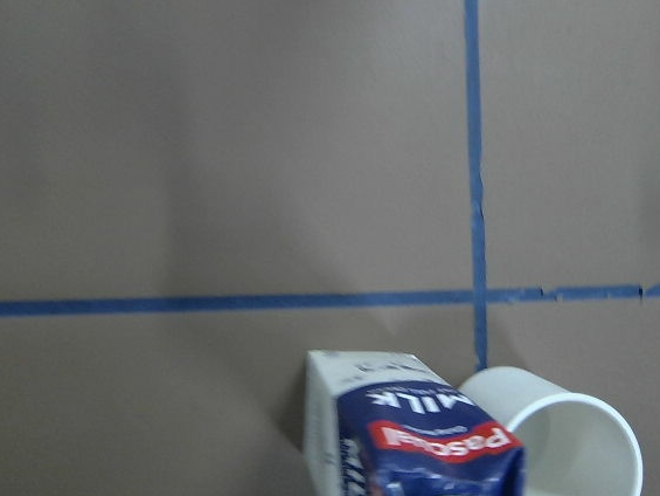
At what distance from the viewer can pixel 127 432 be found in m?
0.351

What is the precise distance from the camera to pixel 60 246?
1.128ft

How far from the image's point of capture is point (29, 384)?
0.343 m

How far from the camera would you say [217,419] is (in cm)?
35.9

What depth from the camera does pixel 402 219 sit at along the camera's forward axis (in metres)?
0.373

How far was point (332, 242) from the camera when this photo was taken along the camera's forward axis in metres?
0.367

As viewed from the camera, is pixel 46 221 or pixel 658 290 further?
pixel 658 290

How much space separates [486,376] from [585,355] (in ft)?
0.278

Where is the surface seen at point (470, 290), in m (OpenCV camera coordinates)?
(0.098, 0.030, 0.380)

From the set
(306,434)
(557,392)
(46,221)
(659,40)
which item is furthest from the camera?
(659,40)

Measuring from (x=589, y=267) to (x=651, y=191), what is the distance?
0.246ft

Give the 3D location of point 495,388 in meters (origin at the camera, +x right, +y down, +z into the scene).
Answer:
(0.104, 0.088, 0.339)

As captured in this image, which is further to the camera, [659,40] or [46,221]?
[659,40]

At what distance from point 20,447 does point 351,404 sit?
0.225m

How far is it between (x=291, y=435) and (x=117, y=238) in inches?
6.77

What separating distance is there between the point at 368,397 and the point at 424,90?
21.7 cm

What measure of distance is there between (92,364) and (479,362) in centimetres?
25.8

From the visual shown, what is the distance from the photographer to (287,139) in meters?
0.361

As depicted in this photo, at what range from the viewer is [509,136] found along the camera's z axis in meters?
0.382

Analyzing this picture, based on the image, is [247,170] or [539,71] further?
[539,71]

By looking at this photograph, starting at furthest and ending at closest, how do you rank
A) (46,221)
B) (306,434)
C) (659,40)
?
(659,40)
(306,434)
(46,221)

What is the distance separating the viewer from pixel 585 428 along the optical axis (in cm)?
33.4

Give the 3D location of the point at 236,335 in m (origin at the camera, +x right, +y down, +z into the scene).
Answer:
(-0.061, 0.057, 0.359)
